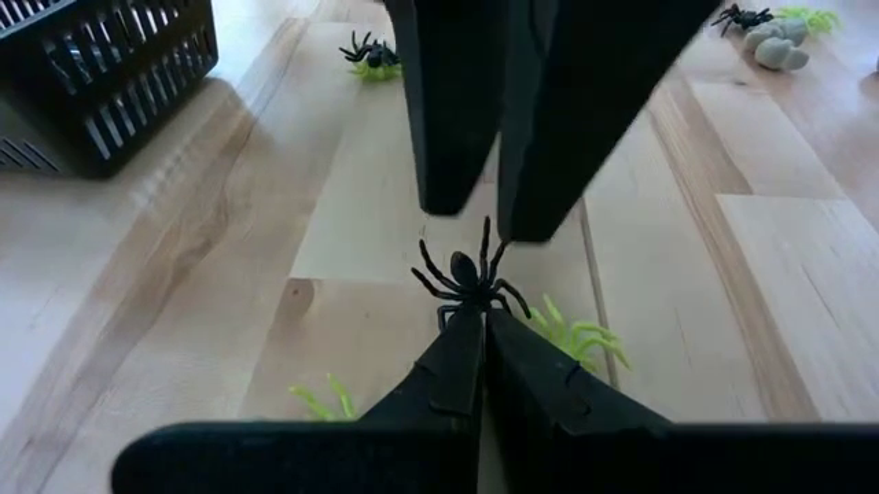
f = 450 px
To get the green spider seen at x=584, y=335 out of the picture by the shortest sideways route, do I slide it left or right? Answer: Right
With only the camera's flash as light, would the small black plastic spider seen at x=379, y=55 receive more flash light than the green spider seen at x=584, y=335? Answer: No
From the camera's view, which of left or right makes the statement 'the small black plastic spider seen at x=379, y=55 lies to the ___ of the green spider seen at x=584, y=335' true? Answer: Left
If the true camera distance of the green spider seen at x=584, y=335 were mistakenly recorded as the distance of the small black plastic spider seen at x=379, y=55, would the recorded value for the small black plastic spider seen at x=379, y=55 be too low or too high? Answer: Too low
